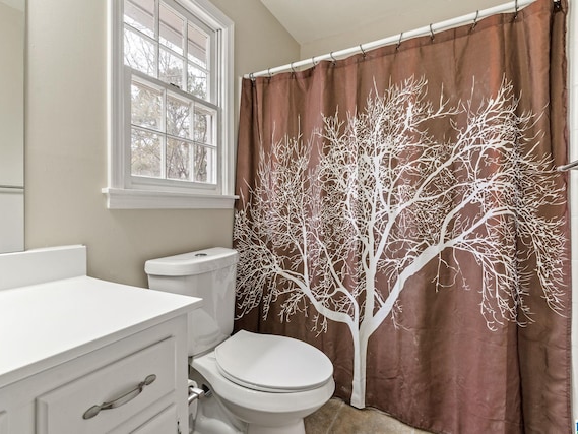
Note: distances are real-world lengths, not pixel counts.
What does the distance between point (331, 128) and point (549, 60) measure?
0.92 metres

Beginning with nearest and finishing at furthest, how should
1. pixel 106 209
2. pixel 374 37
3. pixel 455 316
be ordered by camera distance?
pixel 106 209, pixel 455 316, pixel 374 37

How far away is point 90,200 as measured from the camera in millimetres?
1087

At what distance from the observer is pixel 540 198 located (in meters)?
1.23

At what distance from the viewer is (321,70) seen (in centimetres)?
162

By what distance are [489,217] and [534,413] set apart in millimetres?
848

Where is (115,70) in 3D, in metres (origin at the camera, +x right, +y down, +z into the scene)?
(-0.67, -0.57, 1.15)

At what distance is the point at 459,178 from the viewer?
136 cm

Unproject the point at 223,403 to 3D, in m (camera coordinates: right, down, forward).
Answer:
(-0.25, 0.70, 1.12)

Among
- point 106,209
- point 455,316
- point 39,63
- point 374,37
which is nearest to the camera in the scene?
point 39,63

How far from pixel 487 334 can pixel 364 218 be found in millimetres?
735

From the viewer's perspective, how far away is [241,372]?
3.64 ft

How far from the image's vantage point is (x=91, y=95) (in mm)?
1087

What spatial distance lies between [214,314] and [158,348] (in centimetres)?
66

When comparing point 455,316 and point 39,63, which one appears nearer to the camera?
point 39,63

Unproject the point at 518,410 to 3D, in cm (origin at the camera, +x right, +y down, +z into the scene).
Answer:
(97, 82, 126)

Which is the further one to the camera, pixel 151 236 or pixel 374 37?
pixel 374 37

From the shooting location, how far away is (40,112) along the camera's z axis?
949 millimetres

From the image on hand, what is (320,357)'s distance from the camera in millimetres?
1254

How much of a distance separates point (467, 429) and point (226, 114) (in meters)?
1.98

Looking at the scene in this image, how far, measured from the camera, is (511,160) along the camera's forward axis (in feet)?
4.10

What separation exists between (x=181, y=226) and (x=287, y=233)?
23.4 inches
